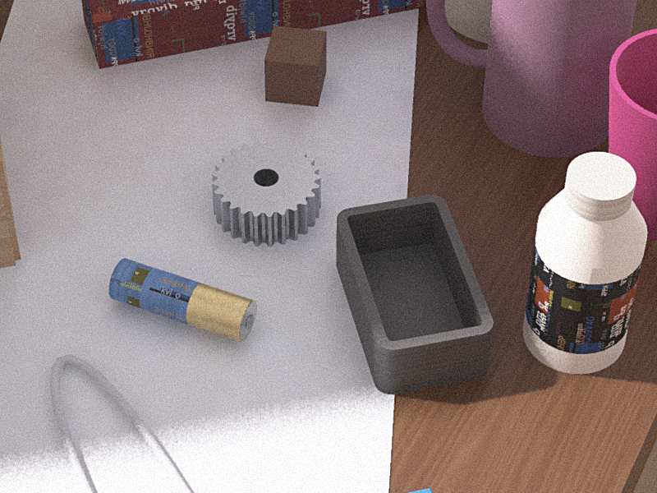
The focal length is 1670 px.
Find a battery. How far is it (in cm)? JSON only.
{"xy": [182, 299], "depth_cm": 79.8}
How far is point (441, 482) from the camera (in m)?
0.750
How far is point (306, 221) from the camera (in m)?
0.847
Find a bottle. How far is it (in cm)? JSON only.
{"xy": [585, 267], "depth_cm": 73.9}
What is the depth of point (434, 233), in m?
0.836
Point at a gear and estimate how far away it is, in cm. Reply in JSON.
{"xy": [266, 193], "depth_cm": 84.2}
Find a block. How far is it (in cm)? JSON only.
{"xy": [295, 66], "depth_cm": 90.0}
